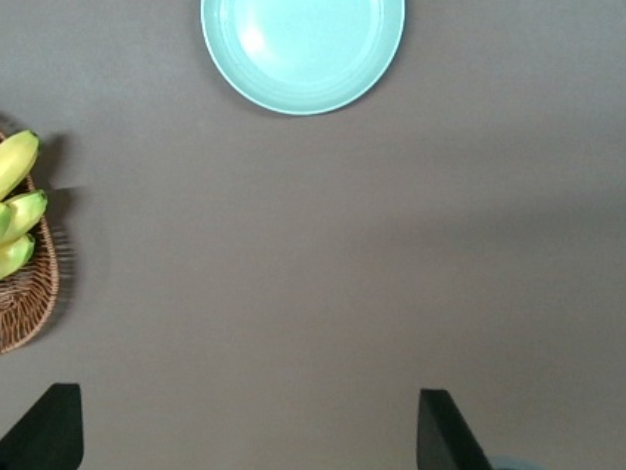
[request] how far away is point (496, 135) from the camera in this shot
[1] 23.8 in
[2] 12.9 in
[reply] 1
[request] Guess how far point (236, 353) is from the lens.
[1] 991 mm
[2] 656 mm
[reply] 2
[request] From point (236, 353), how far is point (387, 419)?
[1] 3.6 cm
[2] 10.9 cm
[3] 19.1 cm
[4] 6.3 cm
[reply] 3
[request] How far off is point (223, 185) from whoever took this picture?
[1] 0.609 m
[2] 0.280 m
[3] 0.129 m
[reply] 1
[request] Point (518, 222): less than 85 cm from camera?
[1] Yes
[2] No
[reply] 1
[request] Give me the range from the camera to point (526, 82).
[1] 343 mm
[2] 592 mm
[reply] 2
